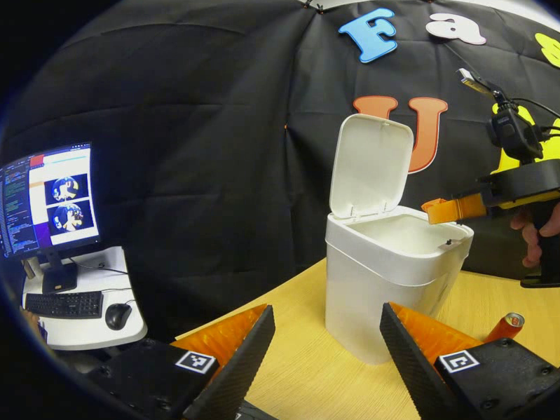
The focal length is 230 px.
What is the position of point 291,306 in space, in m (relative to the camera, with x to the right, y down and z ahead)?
(0.019, 0.262, 0.498)

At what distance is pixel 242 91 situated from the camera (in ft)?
2.307

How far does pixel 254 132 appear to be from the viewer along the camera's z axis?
0.774 metres

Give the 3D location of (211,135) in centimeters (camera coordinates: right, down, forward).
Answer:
(-24.8, -28.5, 71.5)

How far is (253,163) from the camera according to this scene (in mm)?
810

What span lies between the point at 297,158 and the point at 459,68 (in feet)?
2.303

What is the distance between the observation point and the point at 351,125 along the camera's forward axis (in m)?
0.299

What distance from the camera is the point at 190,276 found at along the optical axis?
814mm

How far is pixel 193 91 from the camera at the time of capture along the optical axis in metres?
0.623

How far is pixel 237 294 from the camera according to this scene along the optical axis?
916 millimetres

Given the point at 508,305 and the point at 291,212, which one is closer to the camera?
the point at 508,305

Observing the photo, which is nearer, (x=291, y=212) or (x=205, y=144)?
(x=205, y=144)

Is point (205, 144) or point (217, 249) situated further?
point (217, 249)

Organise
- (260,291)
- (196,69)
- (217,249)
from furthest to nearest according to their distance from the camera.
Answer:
(260,291) → (217,249) → (196,69)

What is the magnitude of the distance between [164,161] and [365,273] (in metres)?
0.702

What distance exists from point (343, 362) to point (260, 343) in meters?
0.326

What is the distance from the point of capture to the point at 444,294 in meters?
0.268

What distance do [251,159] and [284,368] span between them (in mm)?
729

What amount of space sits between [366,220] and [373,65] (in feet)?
2.189

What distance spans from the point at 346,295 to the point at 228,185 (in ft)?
2.011

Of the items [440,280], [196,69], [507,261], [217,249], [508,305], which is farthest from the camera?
[217,249]

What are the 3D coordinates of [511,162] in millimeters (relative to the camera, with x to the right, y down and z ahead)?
(620, -166, 355)

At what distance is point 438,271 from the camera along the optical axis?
0.695 ft
